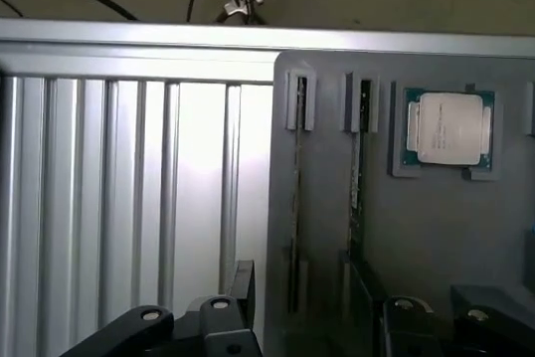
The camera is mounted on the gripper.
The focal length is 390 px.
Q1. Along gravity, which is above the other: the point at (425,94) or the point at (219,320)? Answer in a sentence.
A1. Of the point at (425,94) and the point at (219,320), the point at (219,320) is higher.

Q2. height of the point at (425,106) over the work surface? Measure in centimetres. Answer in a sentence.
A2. The point at (425,106) is 2.6 cm above the work surface.

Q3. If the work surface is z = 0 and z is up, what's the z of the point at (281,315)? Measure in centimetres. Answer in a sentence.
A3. The point at (281,315) is 1.5 cm above the work surface.

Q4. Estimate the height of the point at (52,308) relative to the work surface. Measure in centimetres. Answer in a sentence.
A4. The point at (52,308) is 0.0 cm above the work surface.

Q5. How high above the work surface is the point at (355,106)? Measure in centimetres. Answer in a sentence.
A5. The point at (355,106) is 3.2 cm above the work surface.

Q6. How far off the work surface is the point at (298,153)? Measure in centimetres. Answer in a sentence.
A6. The point at (298,153) is 1.9 cm above the work surface.

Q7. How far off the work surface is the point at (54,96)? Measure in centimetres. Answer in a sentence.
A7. Measured up from the work surface, the point at (54,96) is at 0.0 cm.

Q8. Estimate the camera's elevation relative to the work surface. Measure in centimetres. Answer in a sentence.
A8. The lens's height over the work surface is 25.6 cm.

